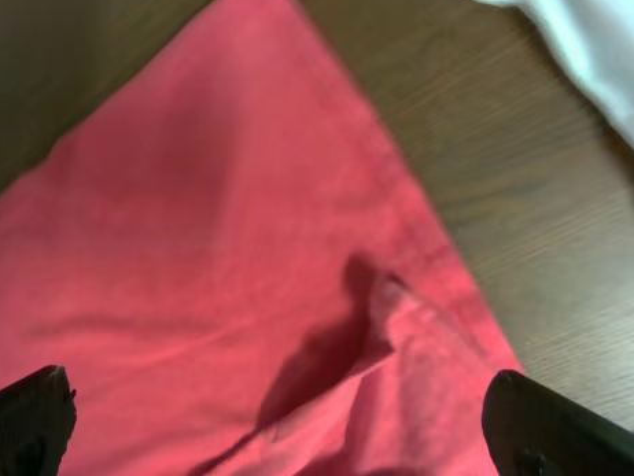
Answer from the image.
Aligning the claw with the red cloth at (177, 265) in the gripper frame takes 6.4 cm left and 6.5 cm down.
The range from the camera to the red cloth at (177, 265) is 27.6 cm.
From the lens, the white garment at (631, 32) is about 18.9 cm away.
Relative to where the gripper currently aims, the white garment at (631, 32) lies 15.0 cm right and 6.9 cm up.
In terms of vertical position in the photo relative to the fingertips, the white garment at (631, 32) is further up.
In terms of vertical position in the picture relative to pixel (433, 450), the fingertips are further up.
